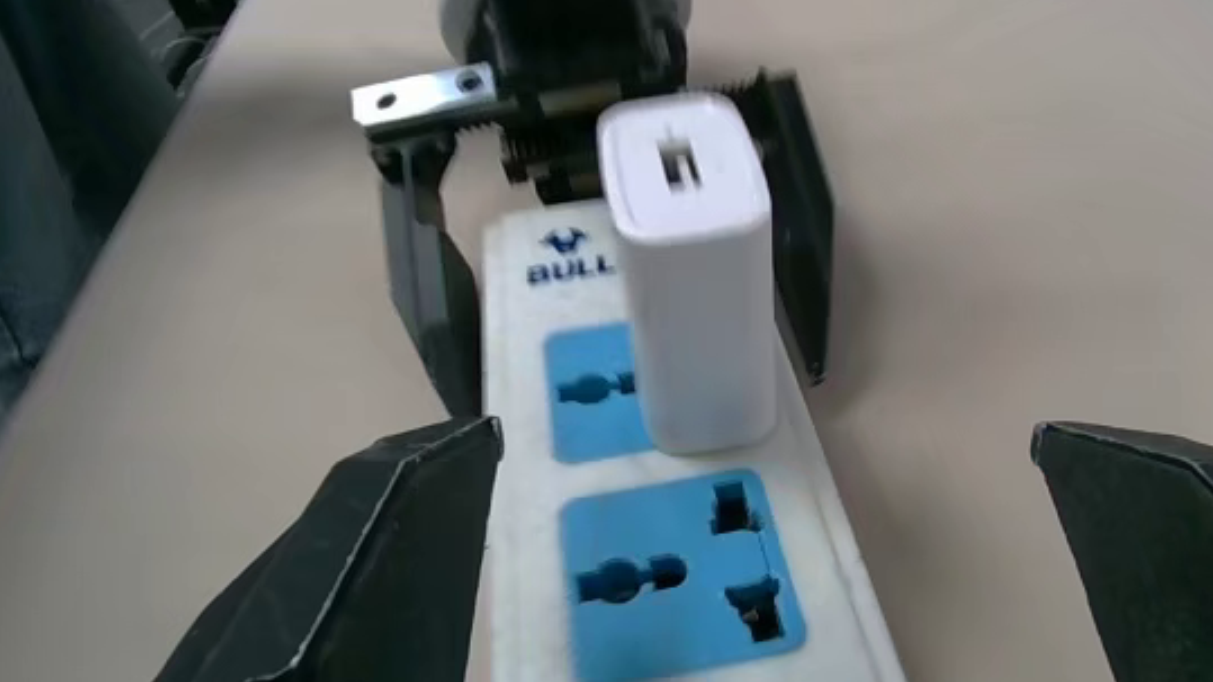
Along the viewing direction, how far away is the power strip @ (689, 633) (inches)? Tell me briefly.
The estimated depth of the power strip @ (689, 633) from the camera is 5.2 in.
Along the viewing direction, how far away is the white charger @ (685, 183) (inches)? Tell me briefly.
The estimated depth of the white charger @ (685, 183) from the camera is 5.6 in.
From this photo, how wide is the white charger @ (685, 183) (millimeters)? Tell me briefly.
The real-world width of the white charger @ (685, 183) is close to 23 mm.
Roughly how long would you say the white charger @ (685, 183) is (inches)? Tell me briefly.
In the real world, the longest dimension of the white charger @ (685, 183) is about 2.4 in.
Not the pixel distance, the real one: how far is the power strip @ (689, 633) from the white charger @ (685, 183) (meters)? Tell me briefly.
Measured point to point, the power strip @ (689, 633) and the white charger @ (685, 183) are 0.069 m apart.
